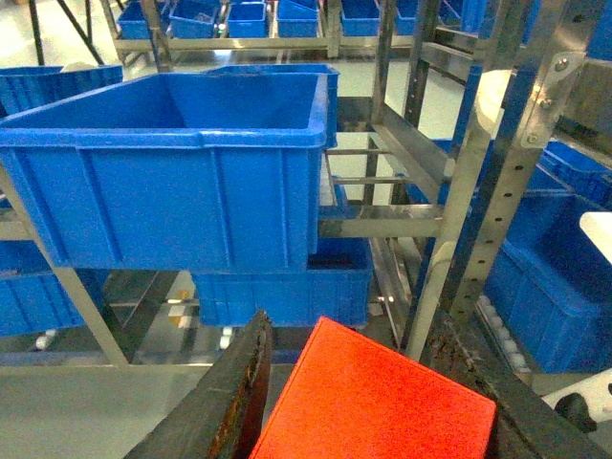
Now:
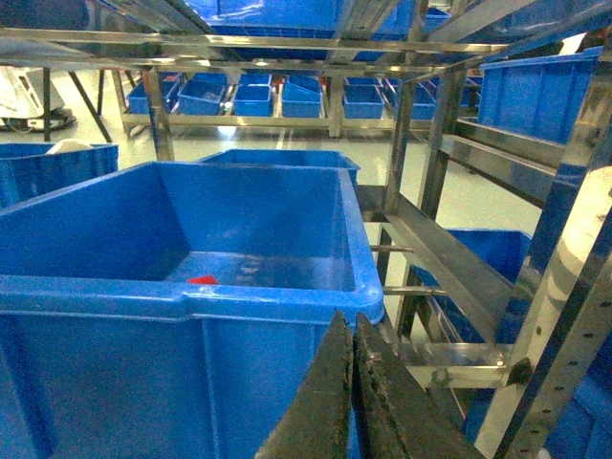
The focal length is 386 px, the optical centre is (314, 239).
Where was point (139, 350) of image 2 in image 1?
[172, 176]
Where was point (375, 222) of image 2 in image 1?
[363, 132]
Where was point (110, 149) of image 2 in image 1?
[115, 69]
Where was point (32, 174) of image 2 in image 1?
[53, 89]
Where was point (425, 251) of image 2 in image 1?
[400, 149]
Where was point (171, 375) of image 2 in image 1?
[194, 193]
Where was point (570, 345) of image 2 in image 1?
[496, 205]
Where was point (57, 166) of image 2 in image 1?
[73, 83]
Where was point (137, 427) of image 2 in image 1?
[174, 234]
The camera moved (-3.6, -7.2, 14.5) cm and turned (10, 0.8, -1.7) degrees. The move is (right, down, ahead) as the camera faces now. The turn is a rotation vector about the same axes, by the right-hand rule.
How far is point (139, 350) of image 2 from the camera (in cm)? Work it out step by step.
Match in image 1: (172, 176)
Lens distortion: small
Without the rotation = (172, 176) rotated by (-10, -0.8, 1.7) degrees = (169, 240)
Shift in y = 240 - 350 = -110 px
Pixels from centre = 240 - 239 = 1 px
Depth = (focal length * move down - pixels from centre * move ahead) / shift = (386 * (-7.2) - 1 * 14.5) / (-110) = (-2779.2 - 14.5) / (-110) = -2793.7 / (-110) = 25.4 cm
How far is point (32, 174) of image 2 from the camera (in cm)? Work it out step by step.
Match in image 1: (53, 89)
Lens distortion: small
Without the rotation = (53, 89) rotated by (-10, -0.8, 1.7) degrees = (62, 154)
Shift in x = 62 - 32 = 30 px
Pixels from centre = 62 - 314 = -252 px
Depth = (focal length * move right - pixels from centre * move ahead) / shift = (386 * (-3.6) - (-252) * 14.5) / 30 = (-1389.6 - (-3654)) / 30 = 2264.4 / 30 = 75.5 cm
